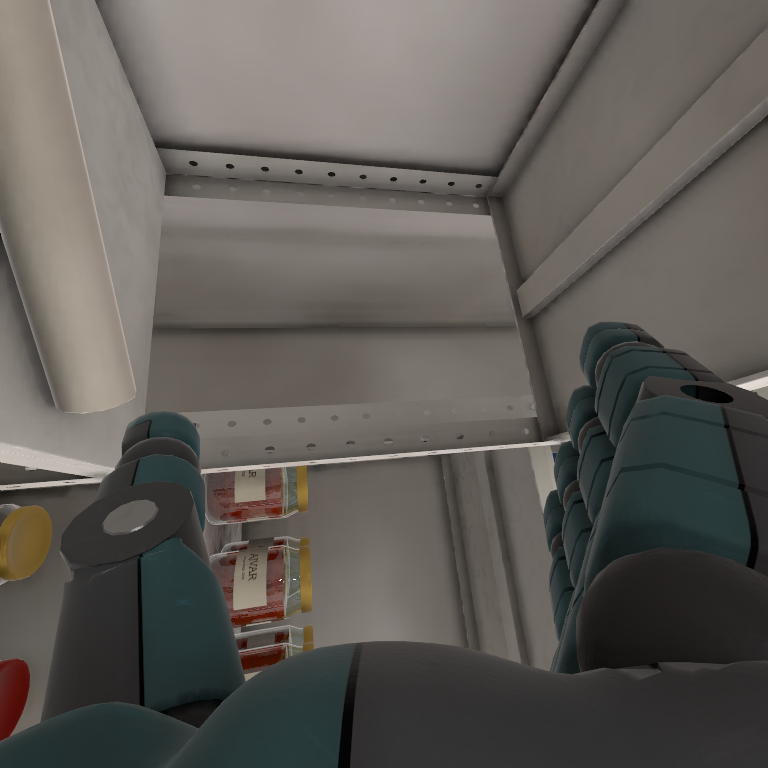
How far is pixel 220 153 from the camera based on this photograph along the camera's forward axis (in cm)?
44.0

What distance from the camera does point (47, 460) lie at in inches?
9.46

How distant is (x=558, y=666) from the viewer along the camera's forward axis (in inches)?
2.81

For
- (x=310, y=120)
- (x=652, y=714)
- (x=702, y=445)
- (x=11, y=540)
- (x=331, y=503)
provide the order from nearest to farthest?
(x=652, y=714) → (x=702, y=445) → (x=310, y=120) → (x=11, y=540) → (x=331, y=503)

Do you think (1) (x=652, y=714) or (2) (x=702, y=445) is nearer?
(1) (x=652, y=714)

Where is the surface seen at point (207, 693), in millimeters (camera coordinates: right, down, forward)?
(-32, 56, 69)

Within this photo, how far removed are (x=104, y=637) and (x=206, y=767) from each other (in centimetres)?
7.0

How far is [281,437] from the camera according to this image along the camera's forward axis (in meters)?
0.386

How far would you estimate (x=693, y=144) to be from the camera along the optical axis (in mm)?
268

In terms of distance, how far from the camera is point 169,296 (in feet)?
2.391

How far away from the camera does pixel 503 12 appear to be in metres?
0.351

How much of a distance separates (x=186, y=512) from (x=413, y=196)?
0.516 meters

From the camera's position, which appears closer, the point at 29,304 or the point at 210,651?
the point at 210,651

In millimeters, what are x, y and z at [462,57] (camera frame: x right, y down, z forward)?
(79, -330, 384)

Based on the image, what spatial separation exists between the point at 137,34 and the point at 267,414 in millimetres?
378

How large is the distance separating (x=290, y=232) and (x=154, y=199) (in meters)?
0.216

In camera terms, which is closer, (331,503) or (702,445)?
(702,445)

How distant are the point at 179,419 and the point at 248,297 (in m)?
0.652

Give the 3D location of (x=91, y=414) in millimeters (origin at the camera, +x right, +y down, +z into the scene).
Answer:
(-209, 22, 271)

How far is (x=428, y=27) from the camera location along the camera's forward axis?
0.356 meters

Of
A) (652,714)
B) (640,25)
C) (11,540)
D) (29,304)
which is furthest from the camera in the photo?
(11,540)

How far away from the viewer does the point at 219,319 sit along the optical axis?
0.831 metres

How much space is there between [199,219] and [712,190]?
58.5cm
